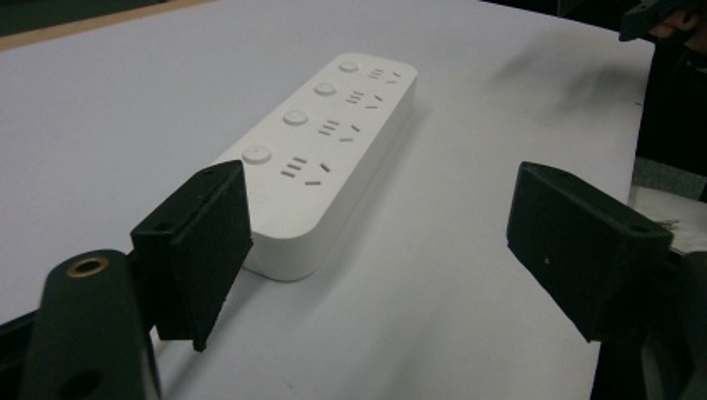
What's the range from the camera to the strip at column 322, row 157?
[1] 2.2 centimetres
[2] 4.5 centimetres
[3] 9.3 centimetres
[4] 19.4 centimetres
4
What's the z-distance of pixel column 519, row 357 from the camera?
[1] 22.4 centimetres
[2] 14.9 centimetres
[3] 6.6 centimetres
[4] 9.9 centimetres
2
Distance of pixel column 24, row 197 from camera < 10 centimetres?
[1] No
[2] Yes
1
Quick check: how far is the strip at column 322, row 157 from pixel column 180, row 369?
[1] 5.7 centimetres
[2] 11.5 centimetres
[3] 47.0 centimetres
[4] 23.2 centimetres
2
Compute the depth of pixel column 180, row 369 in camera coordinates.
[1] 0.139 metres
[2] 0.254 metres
1
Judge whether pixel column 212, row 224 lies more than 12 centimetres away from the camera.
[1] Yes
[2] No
2
